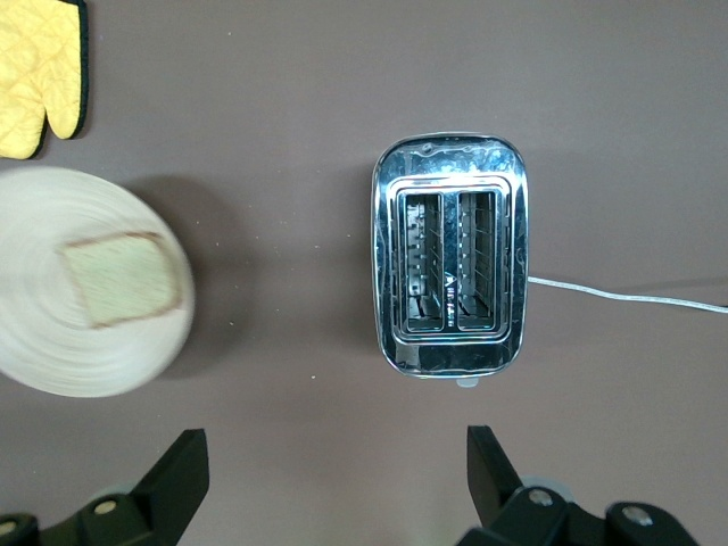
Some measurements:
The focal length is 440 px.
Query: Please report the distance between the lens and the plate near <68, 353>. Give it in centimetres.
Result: Roughly 63.4 cm.
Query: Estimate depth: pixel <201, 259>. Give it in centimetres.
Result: Roughly 63.7 cm.
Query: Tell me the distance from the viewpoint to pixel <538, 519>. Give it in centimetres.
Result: Roughly 9.7 cm.
